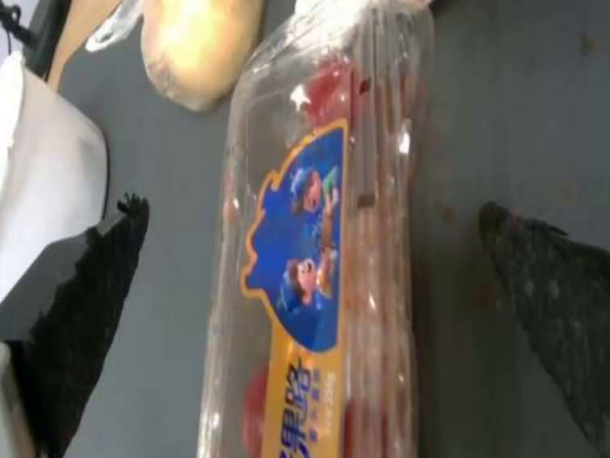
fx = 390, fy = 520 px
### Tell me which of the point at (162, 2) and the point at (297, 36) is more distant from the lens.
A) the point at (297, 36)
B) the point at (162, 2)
B

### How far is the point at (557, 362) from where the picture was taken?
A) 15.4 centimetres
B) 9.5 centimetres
B

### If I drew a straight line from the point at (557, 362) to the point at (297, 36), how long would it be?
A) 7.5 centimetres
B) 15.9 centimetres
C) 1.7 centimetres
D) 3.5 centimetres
B

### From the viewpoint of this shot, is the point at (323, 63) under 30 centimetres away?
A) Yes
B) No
A

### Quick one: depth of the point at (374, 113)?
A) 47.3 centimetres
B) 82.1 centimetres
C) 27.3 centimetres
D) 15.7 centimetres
D

